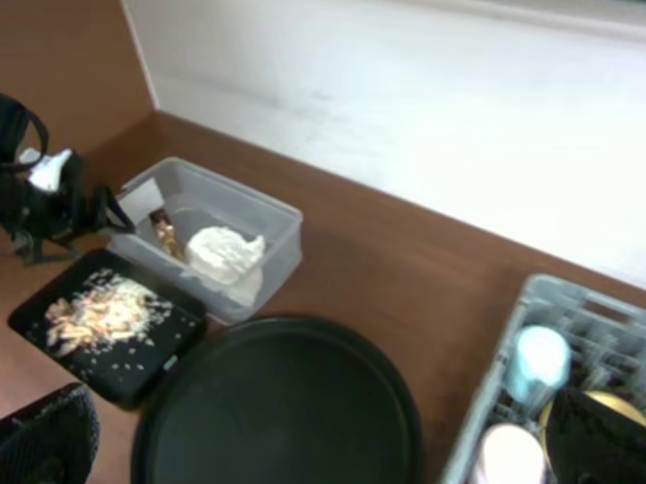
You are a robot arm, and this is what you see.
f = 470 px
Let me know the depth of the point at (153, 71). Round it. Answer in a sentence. It's roughly 113 cm from the lens.
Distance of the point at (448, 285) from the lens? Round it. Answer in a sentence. The point at (448, 285) sits about 78 cm away.
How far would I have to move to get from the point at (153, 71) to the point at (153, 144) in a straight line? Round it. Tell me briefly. Looks like 18 cm.
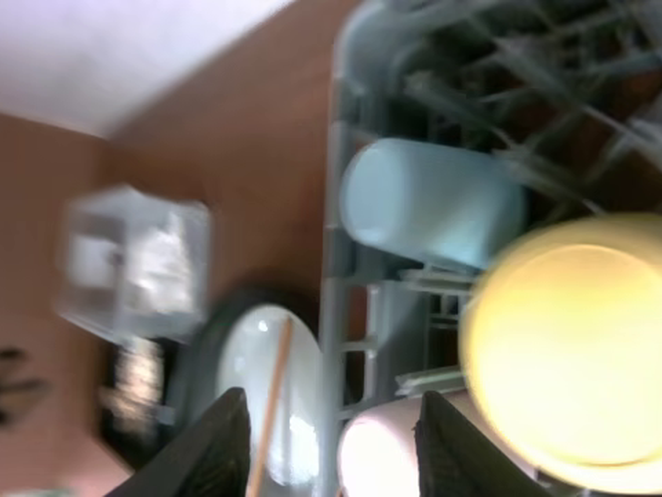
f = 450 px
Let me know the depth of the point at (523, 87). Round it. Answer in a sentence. It's roughly 28 cm from the lens.
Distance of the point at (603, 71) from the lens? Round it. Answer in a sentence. The point at (603, 71) sits about 25 cm away.
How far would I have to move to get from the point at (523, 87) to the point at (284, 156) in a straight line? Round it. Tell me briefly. Looks like 27 cm.
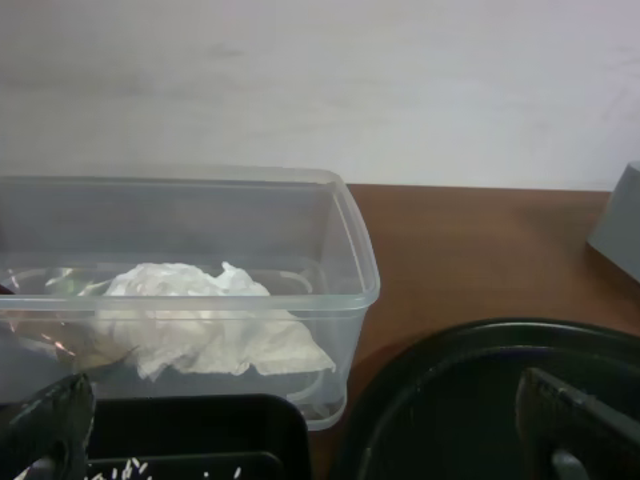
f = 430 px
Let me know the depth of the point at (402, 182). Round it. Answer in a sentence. It's roughly 65 cm from the lens.
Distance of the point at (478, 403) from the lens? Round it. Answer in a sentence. The point at (478, 403) sits about 31 cm away.
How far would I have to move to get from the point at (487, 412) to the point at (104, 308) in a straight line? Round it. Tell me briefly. Looks like 26 cm.
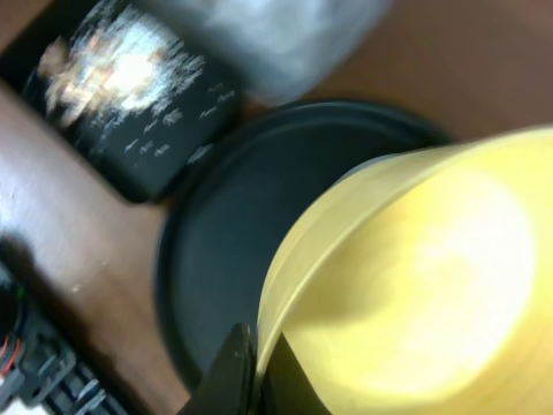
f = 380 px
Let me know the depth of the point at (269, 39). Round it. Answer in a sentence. It's roughly 43 cm from the lens.
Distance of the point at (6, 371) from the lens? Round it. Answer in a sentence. The point at (6, 371) sits about 37 cm away.
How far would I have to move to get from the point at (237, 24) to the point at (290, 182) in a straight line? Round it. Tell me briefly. Looks like 19 cm.
